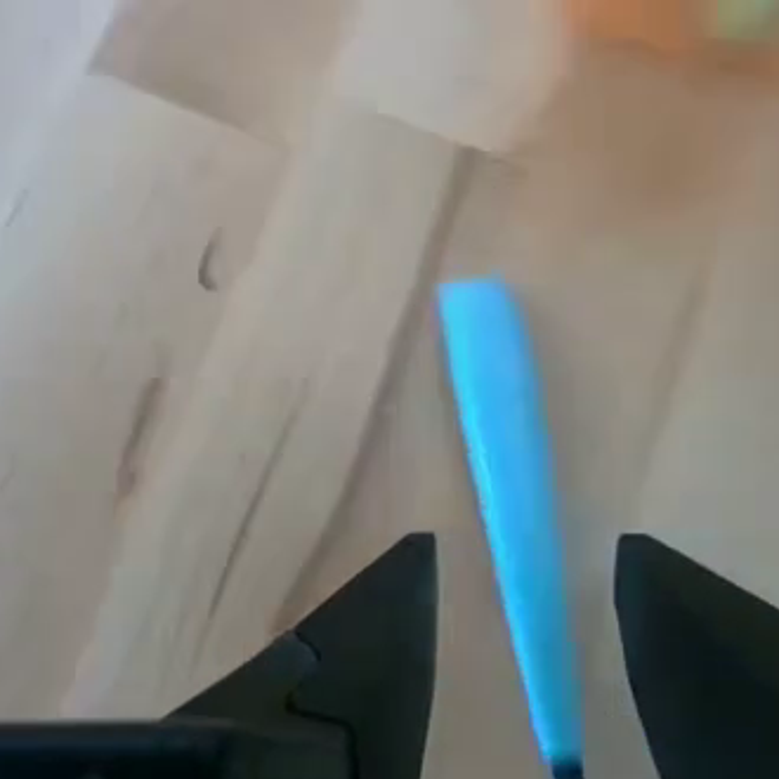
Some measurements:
Question: Need the teal handle's length. (Unit: mm) Just the number.
Answer: 91

Question: Grasp planning: width of the teal handle (mm)? Just the number.
Answer: 14

Question: How far into the scene is the teal handle, counting from the camera (mm)? Just the number.
Answer: 137

Question: Depth of the teal-handled utensil from the viewer (mm)? Just the number.
Answer: 140

